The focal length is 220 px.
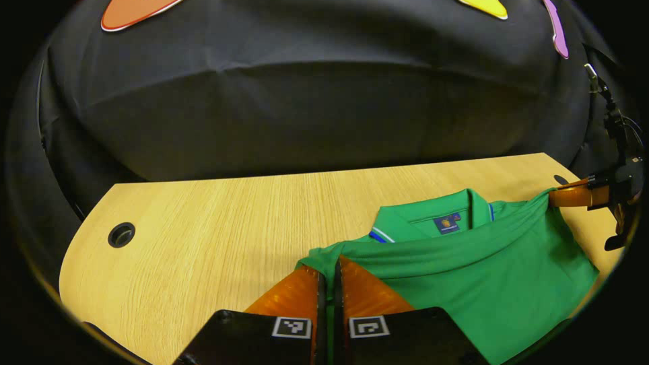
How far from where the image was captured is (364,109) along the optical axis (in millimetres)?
280

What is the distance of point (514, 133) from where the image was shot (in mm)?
335

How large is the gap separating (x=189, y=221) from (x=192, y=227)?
12 mm

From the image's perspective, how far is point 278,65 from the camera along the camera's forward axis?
0.750 ft

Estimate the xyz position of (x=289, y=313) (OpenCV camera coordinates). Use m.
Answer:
(-0.017, 0.068, 0.081)

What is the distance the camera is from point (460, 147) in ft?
1.125

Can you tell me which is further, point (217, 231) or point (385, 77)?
point (385, 77)

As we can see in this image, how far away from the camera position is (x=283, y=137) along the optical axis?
292mm

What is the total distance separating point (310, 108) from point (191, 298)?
11.29 inches

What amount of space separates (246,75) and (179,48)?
0.386 ft

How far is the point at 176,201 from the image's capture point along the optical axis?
10.25 inches

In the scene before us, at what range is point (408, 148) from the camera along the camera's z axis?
1.085 feet

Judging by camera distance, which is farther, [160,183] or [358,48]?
[160,183]

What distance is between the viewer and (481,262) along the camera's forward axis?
163mm

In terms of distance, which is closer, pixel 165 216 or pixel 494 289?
pixel 494 289

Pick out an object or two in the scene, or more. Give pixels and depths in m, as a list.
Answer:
- wooden table (207, 242): 0.205 m
- green polo shirt (483, 275): 0.149 m

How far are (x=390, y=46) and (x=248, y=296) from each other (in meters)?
0.358

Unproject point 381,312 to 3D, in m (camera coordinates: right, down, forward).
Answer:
(0.025, 0.067, 0.078)
